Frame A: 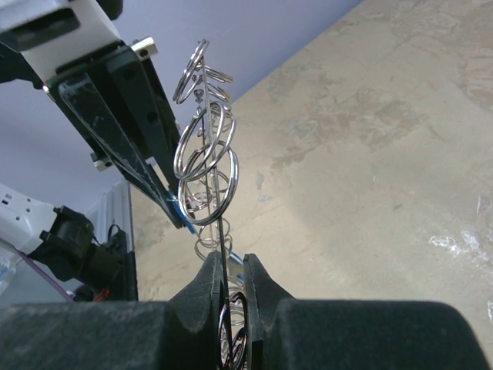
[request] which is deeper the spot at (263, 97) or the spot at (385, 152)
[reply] Farther: the spot at (263, 97)
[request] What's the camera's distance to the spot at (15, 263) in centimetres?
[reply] The depth is 81.4cm.
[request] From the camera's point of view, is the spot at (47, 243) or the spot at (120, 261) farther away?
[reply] The spot at (120, 261), it's more distant.
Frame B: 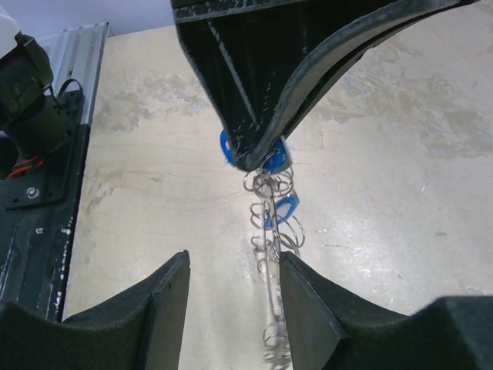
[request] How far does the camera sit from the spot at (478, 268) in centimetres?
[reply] Maybe 30.1cm.
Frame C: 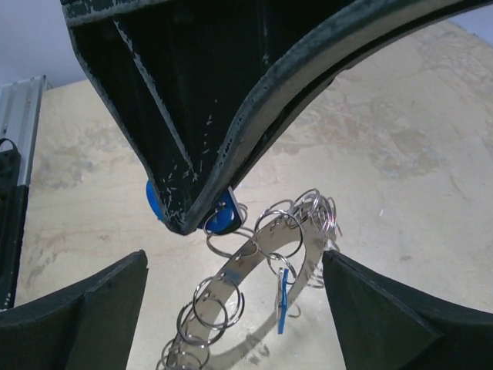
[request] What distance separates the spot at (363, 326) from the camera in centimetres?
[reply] The camera is 10.1cm from the spot at (363, 326).
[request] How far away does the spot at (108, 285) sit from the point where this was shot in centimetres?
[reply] Roughly 10.2cm from the viewpoint.
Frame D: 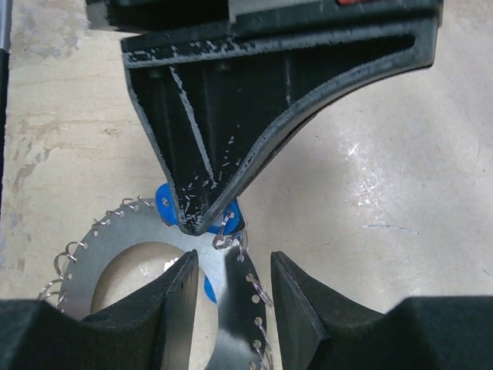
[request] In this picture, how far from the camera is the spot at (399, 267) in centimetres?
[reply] I'd say 20.6cm.
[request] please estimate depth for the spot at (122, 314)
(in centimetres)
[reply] The camera is 7.3cm from the spot at (122, 314).
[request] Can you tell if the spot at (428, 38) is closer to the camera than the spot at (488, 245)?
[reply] yes
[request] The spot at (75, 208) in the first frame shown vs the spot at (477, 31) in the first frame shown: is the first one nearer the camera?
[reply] no
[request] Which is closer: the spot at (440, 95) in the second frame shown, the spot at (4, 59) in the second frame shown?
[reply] It's the spot at (4, 59) in the second frame shown.
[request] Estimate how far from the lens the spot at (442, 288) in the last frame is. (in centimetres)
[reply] 20.0cm.
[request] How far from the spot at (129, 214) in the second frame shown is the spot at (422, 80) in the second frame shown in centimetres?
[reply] 41.3cm or so.
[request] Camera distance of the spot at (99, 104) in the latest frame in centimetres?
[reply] Looks like 27.5cm.
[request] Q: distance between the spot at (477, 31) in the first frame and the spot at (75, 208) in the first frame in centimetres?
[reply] ~86.2cm
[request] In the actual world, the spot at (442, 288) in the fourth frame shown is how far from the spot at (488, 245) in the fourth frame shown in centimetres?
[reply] It comes to 4.1cm.
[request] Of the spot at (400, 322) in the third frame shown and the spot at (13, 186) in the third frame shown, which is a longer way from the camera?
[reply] The spot at (13, 186) in the third frame shown, I'd say.
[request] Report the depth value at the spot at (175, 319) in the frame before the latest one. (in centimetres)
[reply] It's roughly 29.5cm from the lens.
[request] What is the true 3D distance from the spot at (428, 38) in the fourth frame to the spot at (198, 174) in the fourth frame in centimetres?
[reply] 9.3cm
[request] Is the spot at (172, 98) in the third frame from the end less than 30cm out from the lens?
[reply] no
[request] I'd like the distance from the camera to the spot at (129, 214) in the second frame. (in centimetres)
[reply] Maybe 36.8cm.
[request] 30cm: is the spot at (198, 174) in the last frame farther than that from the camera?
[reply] no
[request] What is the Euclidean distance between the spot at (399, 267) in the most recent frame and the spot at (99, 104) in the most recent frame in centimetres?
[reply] I get 25.6cm.
